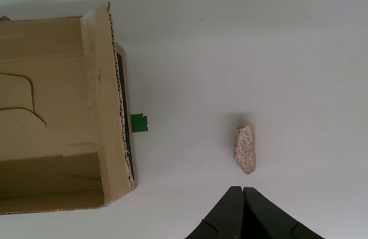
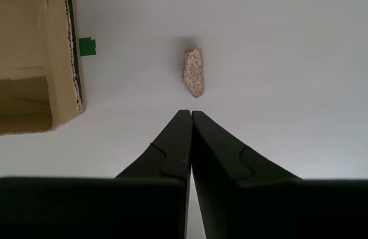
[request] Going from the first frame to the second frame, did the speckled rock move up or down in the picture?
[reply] up
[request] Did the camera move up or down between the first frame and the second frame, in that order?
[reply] down
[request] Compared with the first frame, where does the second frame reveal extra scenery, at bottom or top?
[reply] bottom
